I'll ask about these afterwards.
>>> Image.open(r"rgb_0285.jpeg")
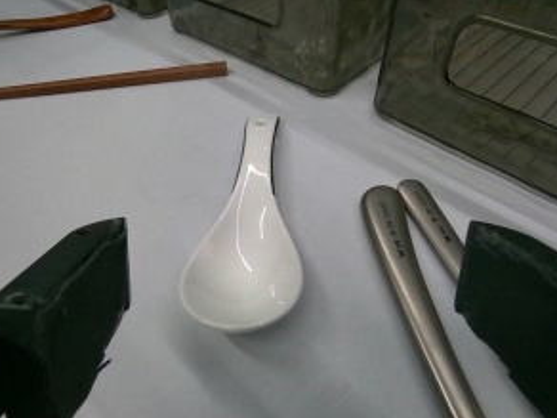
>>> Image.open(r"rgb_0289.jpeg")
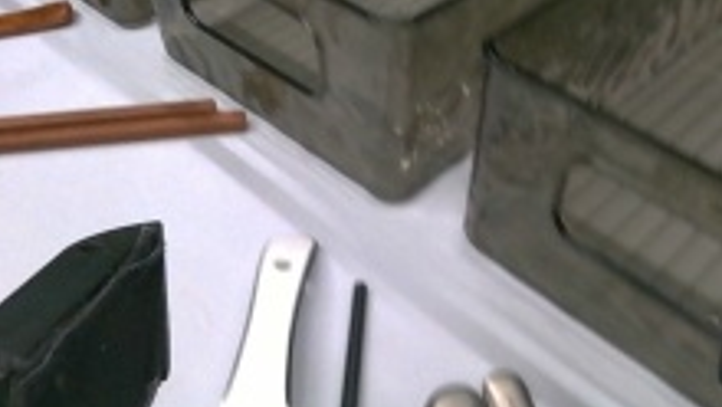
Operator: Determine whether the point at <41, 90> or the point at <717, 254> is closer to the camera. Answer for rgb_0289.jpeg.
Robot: The point at <717, 254>.
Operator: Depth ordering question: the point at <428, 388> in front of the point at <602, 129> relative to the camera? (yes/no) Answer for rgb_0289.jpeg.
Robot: No.
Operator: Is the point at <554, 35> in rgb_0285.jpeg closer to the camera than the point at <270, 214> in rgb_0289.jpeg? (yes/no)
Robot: Yes.
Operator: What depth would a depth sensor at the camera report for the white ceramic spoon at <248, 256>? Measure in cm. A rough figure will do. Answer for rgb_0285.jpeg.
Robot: 16 cm.
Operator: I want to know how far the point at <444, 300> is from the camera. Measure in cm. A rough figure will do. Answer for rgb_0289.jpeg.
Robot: 23 cm.
